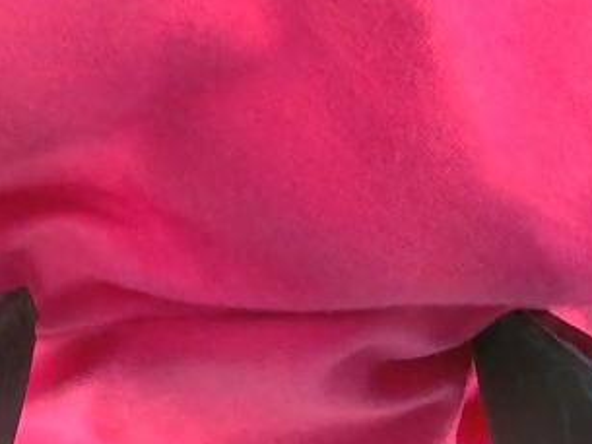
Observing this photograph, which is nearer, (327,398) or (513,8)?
(513,8)

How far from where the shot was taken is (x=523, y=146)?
0.371 ft

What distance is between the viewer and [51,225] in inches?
4.89

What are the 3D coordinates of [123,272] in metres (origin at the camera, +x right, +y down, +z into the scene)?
(-0.029, 0.008, 0.127)

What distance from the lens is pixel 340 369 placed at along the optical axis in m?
0.137

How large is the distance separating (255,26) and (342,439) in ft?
0.259

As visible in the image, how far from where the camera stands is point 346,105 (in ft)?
0.371

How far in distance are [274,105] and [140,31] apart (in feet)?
0.074

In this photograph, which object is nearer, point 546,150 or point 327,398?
point 546,150

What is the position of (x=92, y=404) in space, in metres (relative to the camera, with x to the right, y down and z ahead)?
(-0.038, 0.034, 0.142)

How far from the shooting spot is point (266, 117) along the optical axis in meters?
0.115

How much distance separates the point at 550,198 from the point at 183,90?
57 mm

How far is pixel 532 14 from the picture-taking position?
0.358 feet

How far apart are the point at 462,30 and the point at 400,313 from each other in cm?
5.0

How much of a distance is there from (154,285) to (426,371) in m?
0.052

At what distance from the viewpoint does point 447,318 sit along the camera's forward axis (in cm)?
13.3

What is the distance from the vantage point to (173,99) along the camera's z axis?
4.53 inches

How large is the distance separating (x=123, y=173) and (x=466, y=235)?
5.5 centimetres

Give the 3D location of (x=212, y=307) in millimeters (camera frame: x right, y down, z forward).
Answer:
(-15, 15, 134)

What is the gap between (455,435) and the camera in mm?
146

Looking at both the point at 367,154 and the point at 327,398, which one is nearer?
the point at 367,154
